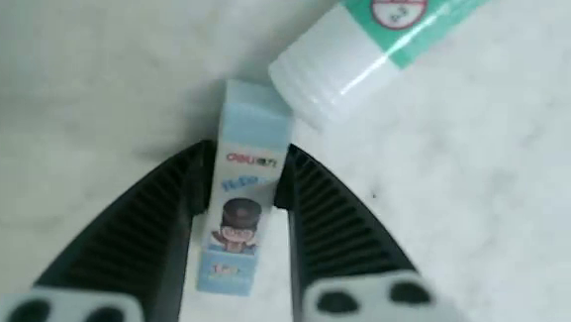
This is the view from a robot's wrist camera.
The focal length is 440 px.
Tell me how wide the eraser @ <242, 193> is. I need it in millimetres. 18
